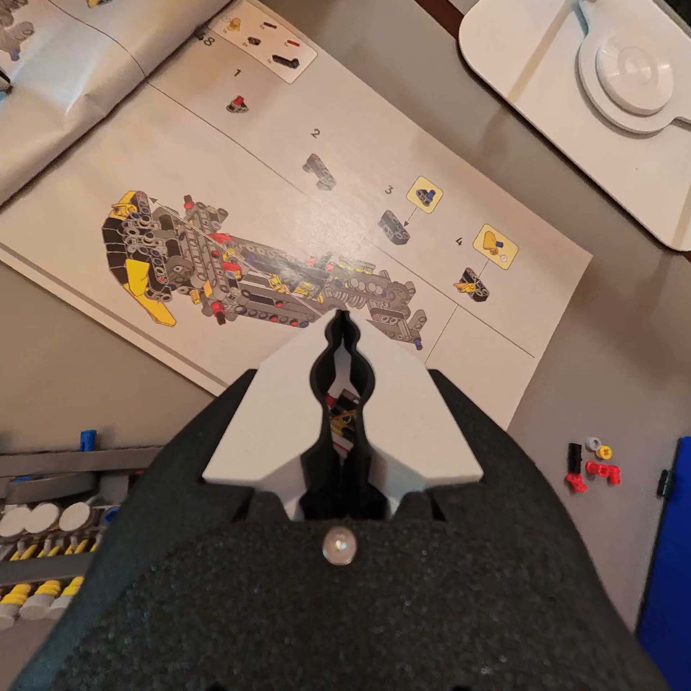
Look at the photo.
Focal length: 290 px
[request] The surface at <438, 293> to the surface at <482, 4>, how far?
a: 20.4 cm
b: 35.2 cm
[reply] a
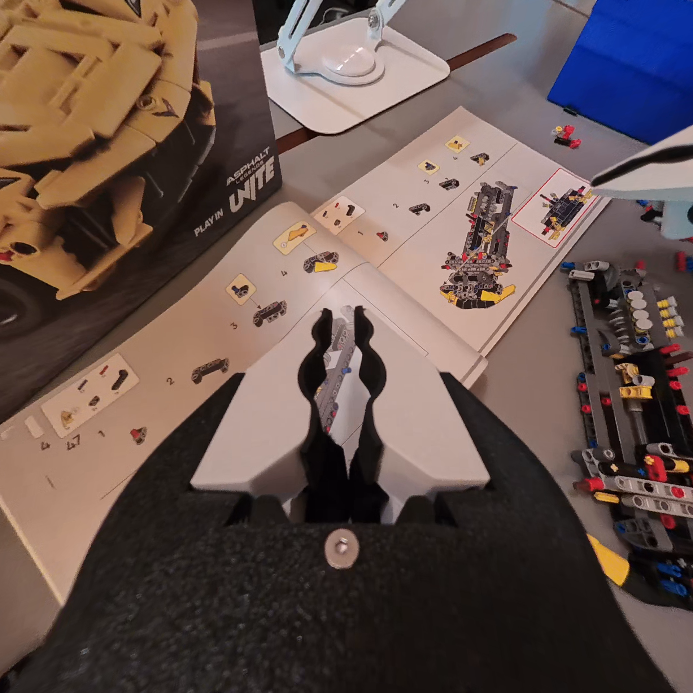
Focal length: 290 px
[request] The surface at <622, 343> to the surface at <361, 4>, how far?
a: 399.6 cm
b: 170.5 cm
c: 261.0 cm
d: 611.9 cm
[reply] c
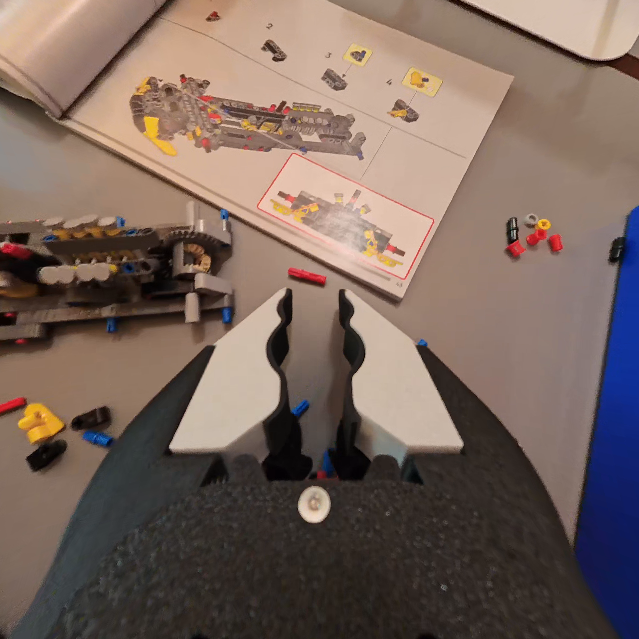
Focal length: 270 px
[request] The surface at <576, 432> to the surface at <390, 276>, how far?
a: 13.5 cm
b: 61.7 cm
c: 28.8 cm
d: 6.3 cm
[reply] a
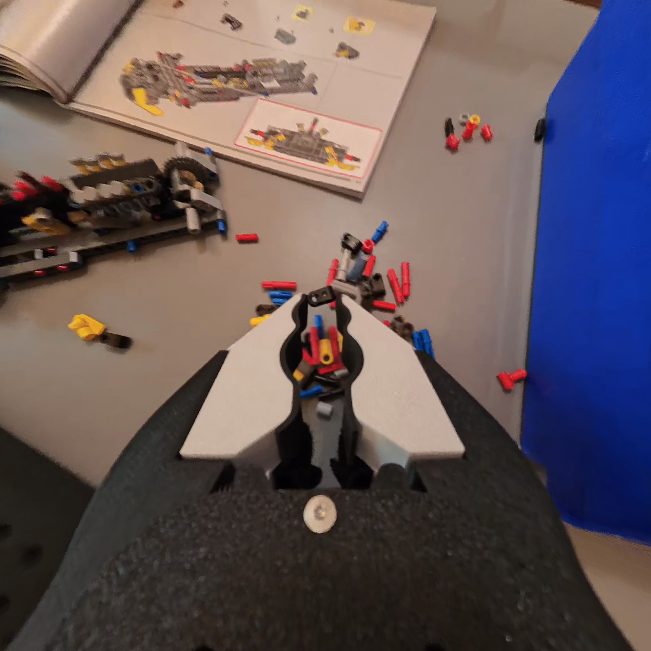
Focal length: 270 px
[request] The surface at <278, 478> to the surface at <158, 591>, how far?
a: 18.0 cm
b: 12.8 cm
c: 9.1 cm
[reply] b
